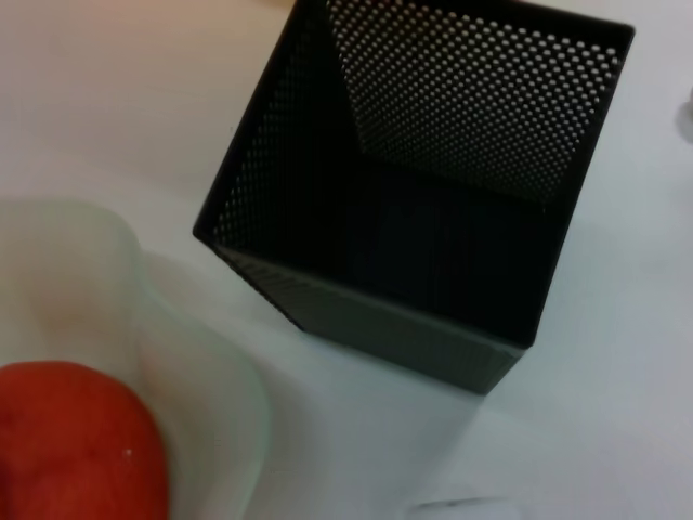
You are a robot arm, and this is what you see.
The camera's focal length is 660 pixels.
Q1. Work out how far the orange seen at (75,444) is from the pen holder seen at (422,206). (Unit: cm)
A1. I get 14.0 cm.

Q2. Do you think the orange seen at (75,444) or the pen holder seen at (422,206) is closer to the camera?
A2. That would be the orange.

Q3. I need to know: is the surface at (188,150) nearer the camera than the surface at (54,427) is?
A3. no

Q4. Judging from the image, how far is the surface at (52,48) from the surface at (54,427)? (Unit: cm)
A4. Somewhere around 18.0 cm.

Q5. Checking: how far is the surface at (52,48) from my camera right now? (Unit: cm)
A5. About 29.4 cm.

Q6. What is the depth value of the surface at (426,167)? (Unit: cm)
A6. I'd say 24.4 cm.

Q7. Let me know the depth of the surface at (205,259). (Unit: cm)
A7. I'd estimate 25.3 cm.

